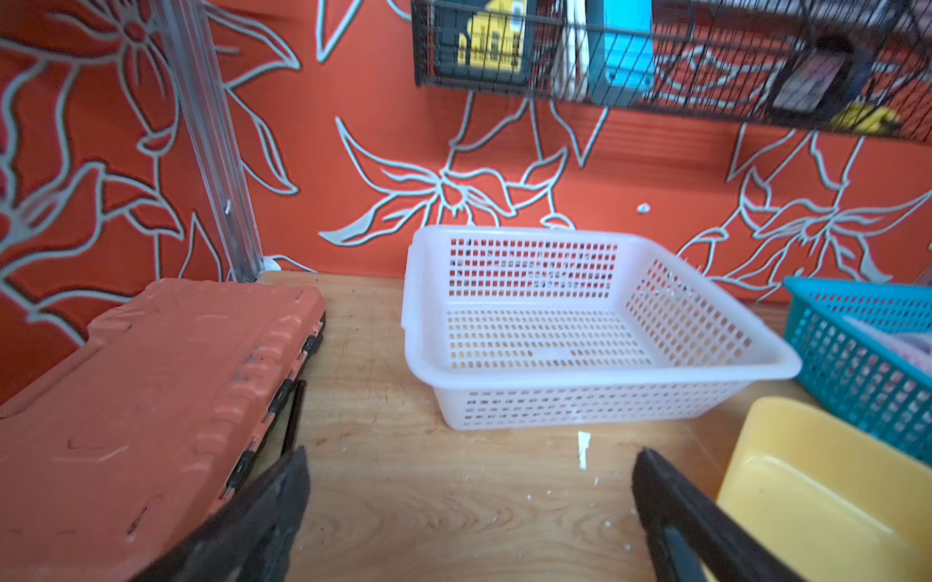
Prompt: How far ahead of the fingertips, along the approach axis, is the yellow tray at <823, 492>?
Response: Around 4.6 in

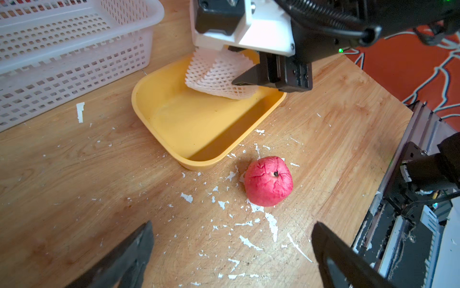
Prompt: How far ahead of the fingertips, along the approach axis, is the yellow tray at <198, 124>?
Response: Around 8.3 in

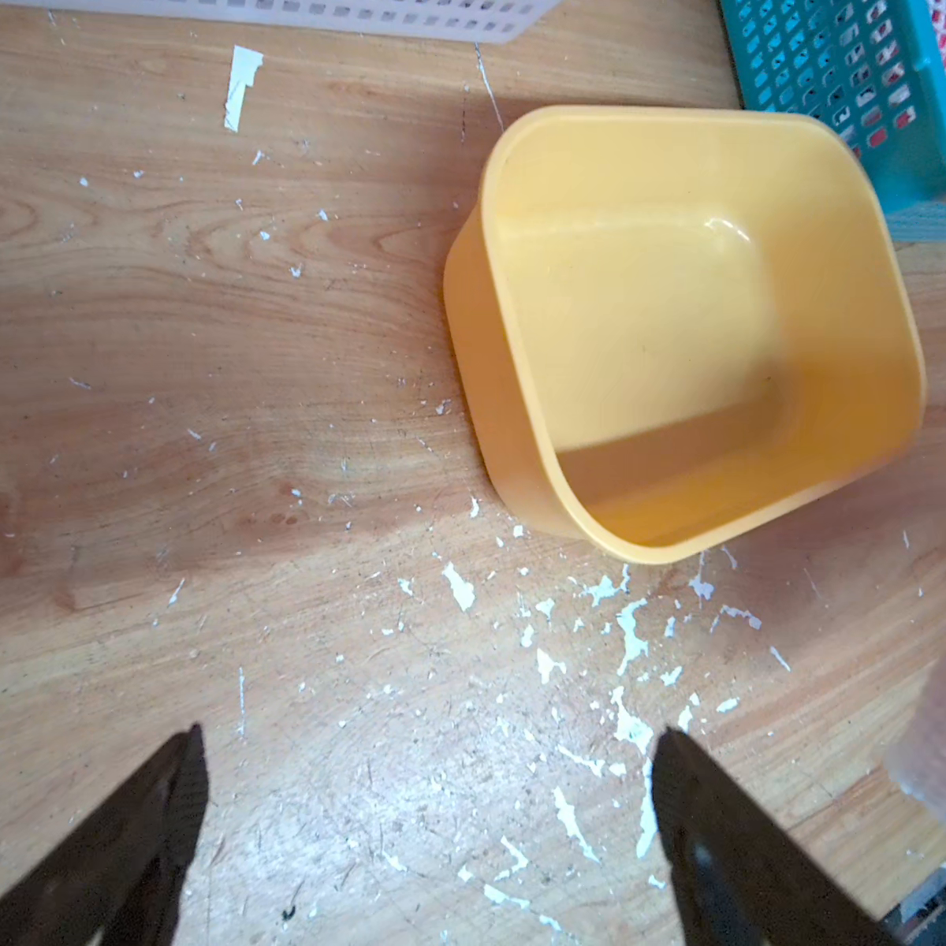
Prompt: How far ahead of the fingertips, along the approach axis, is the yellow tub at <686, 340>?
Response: Around 9.0 in

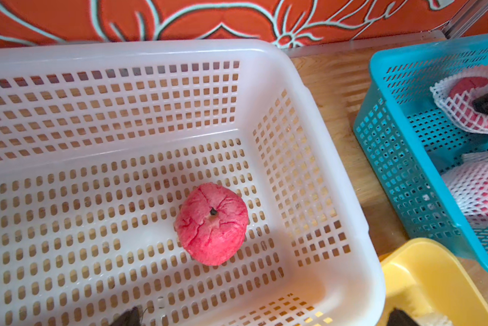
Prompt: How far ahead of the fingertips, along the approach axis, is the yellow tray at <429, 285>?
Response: Around 6.2 in

